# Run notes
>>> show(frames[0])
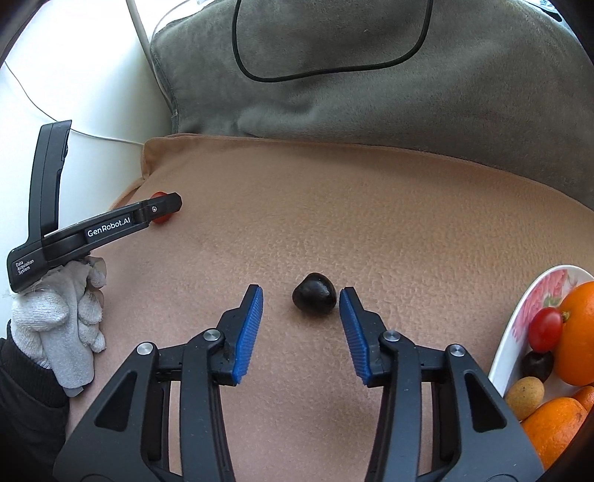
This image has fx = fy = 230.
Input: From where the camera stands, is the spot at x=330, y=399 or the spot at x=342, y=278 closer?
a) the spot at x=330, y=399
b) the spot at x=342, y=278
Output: a) the spot at x=330, y=399
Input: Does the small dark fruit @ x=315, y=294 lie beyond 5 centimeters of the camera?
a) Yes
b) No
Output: a) Yes
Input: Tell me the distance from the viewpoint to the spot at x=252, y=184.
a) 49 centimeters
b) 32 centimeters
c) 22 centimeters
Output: c) 22 centimeters
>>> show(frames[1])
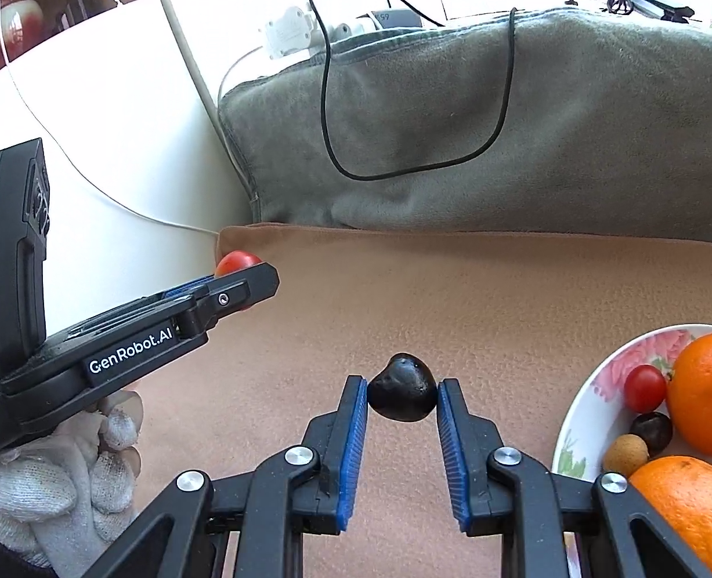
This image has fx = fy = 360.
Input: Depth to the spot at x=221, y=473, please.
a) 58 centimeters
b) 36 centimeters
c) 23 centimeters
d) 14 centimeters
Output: c) 23 centimeters
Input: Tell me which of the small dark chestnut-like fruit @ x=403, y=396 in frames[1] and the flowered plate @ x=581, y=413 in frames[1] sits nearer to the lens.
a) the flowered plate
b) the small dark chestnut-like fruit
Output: b) the small dark chestnut-like fruit
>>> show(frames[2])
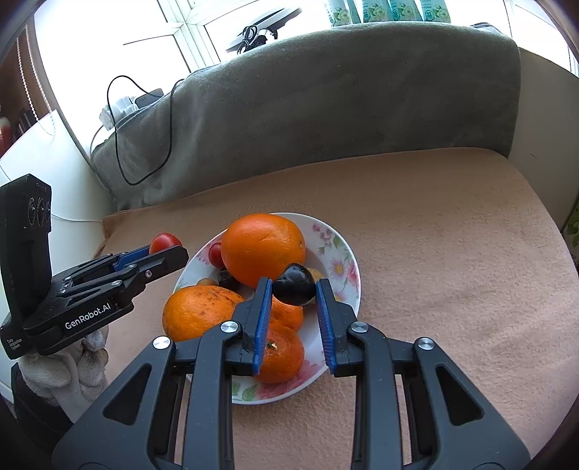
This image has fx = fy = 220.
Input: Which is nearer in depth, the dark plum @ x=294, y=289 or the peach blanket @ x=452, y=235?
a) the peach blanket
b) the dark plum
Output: b) the dark plum
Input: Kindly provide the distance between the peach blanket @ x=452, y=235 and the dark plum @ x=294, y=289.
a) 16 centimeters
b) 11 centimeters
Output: a) 16 centimeters
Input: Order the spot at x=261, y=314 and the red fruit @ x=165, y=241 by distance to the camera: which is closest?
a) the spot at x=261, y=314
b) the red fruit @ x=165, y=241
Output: a) the spot at x=261, y=314
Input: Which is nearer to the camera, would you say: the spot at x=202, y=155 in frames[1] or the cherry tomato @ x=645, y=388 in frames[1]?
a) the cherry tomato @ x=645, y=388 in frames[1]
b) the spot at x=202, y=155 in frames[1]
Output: a) the cherry tomato @ x=645, y=388 in frames[1]
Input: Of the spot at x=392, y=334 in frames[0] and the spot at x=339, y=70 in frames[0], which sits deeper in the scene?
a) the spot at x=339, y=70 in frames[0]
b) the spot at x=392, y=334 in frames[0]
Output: a) the spot at x=339, y=70 in frames[0]
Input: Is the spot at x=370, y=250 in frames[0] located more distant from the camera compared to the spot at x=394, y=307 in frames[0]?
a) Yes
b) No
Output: a) Yes
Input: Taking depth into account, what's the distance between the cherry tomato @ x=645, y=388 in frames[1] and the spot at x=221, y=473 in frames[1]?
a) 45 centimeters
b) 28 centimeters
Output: b) 28 centimeters
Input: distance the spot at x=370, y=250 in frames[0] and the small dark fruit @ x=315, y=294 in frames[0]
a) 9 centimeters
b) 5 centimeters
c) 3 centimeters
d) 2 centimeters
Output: b) 5 centimeters
